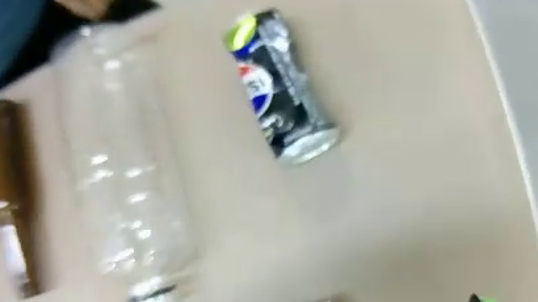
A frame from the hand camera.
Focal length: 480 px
To reach the plastic bottle at (122, 173) from the image centre, should the gripper move away from or towards the image's left edge?
(1) towards
(2) away from
1
Which border of the frame, right or left, lies nearest the plastic bottle at (122, 173)?
(1) left
(2) right
1
